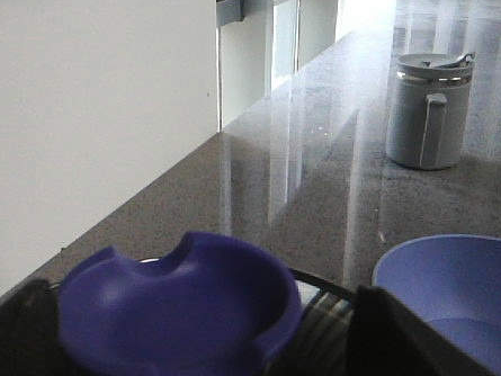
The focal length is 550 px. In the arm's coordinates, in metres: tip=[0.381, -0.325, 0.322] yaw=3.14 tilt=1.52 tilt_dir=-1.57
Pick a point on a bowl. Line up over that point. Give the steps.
Bowl: pixel (180, 327)
Where the gripper would land: (209, 371)
Error right in the image ~ -0.007 m
Error up in the image ~ 0.019 m
Image right, in the arm's axes = (cos(yaw), sin(yaw)) = (cos(3.14), sin(3.14)) = (-1.000, 0.002)
Image up, in the arm's axes = (-sin(yaw), cos(yaw)) = (-0.002, -1.000)
Move = error right * image right + error up * image up = -0.007 * (-1.000, 0.002) + 0.019 * (-0.002, -1.000) = (0.007, -0.019) m
Goal = tip + move = (0.381, -0.325) + (0.007, -0.019) = (0.388, -0.344) m
Distance to move = sqrt(0.007**2 + (-0.019)**2) = 0.02025 m
Lined up already (within 0.02 m)? 0.02025 >= 0.02, so no
